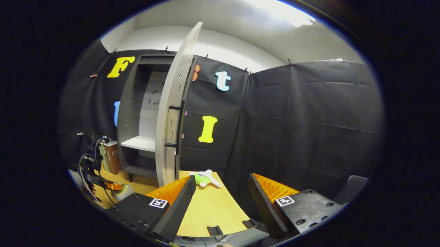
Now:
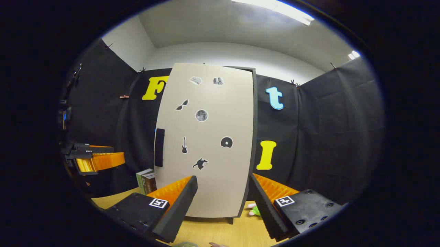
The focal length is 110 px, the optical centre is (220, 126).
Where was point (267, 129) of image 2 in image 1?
[210, 106]
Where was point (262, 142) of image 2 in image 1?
[203, 117]
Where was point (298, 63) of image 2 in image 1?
[262, 53]
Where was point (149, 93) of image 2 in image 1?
[113, 71]
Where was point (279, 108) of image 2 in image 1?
[224, 89]
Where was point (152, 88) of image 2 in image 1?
[117, 67]
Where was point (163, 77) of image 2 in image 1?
[129, 57]
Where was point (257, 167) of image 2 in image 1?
[199, 139]
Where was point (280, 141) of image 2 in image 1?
[221, 118]
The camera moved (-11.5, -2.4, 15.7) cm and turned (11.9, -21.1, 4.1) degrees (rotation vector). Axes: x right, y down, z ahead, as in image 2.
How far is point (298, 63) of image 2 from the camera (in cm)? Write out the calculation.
Same point in image 1: (262, 53)
Lens distortion: too large to triangulate
Estimated depth: about 104.1 cm
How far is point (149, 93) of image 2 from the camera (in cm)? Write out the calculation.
Same point in image 1: (113, 71)
Lens distortion: too large to triangulate
Estimated depth: about 82.2 cm
